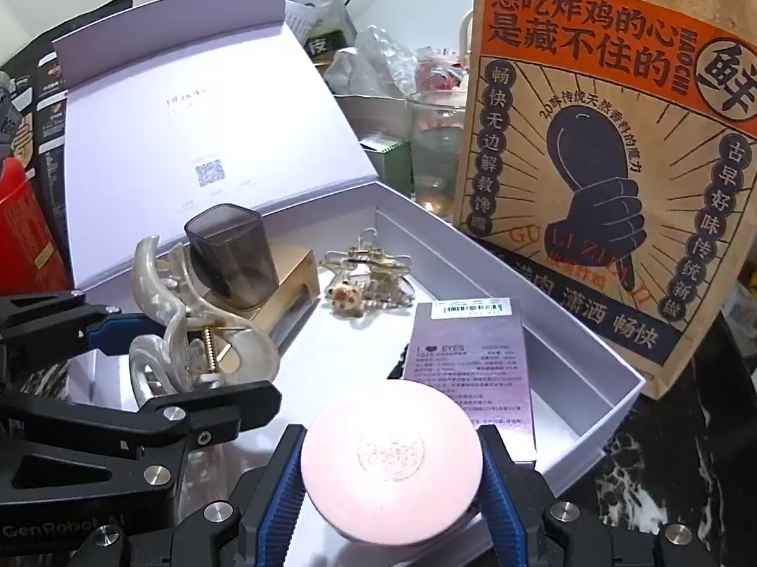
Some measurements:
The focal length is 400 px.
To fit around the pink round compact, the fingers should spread 48 millimetres.
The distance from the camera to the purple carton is 164 millimetres.
